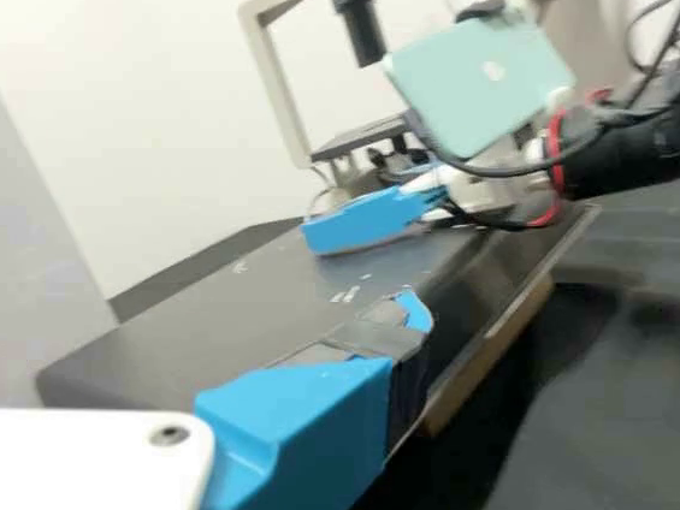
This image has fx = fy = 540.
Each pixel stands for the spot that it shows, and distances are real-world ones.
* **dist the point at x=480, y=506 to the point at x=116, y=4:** 1192 millimeters.
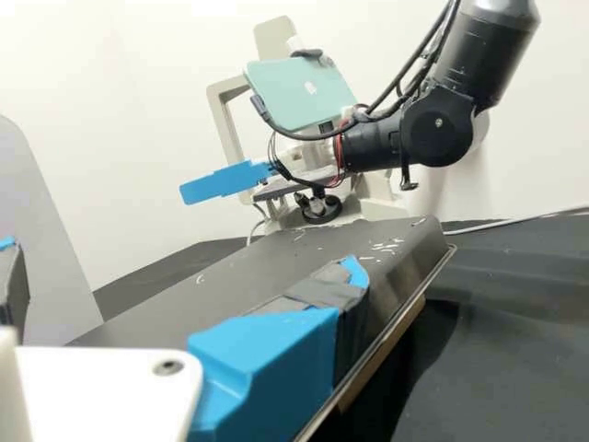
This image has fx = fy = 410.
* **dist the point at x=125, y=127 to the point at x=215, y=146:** 291 millimeters.
